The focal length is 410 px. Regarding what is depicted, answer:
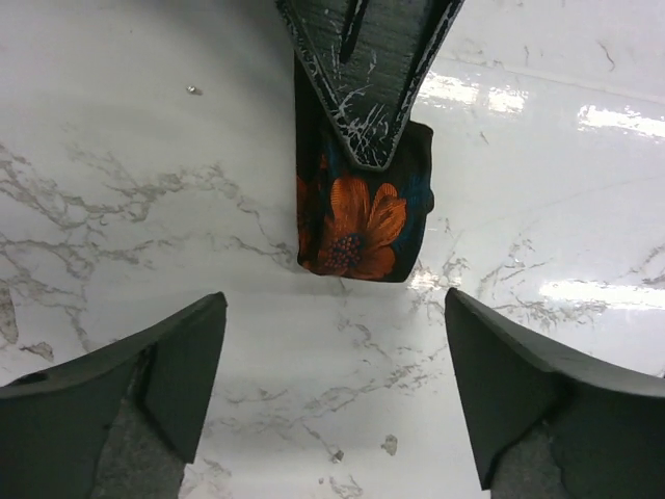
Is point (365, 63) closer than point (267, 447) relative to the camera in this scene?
Yes

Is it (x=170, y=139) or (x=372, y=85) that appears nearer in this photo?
(x=372, y=85)

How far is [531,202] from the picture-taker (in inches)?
6.81

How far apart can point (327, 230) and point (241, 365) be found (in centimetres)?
7.5

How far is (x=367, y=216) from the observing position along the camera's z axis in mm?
132

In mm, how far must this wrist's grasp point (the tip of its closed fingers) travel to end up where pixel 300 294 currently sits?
21

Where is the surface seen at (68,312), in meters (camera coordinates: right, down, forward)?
(-0.102, 0.023, 0.152)

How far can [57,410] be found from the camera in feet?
0.203

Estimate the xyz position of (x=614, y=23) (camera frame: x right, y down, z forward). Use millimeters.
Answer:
(110, -91, 162)

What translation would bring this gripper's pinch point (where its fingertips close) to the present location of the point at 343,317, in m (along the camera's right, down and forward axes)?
(0.004, 0.009, 0.021)

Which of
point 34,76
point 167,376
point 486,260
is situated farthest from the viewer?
point 486,260

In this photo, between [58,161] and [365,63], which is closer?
[365,63]

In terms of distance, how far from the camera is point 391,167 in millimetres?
131

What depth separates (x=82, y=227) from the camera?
146 millimetres

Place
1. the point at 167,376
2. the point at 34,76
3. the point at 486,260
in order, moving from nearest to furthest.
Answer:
the point at 167,376 → the point at 34,76 → the point at 486,260

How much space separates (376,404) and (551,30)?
0.559ft

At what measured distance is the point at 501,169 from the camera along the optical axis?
0.550 feet

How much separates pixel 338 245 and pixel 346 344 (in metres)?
0.059

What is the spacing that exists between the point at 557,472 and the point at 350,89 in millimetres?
103

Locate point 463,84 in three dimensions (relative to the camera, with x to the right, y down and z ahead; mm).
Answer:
(49, -65, 157)

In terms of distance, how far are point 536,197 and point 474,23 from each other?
7.4 centimetres

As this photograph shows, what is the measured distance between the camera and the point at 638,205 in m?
0.182

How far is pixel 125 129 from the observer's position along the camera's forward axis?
0.142 m

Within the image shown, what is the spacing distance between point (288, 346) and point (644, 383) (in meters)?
0.125

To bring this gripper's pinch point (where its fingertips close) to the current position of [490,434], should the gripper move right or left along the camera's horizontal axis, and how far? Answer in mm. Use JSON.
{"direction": "right", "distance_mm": 41}

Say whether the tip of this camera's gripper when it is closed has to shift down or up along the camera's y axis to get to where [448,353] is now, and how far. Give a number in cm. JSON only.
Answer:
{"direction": "down", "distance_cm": 2.7}

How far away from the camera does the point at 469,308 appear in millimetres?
124
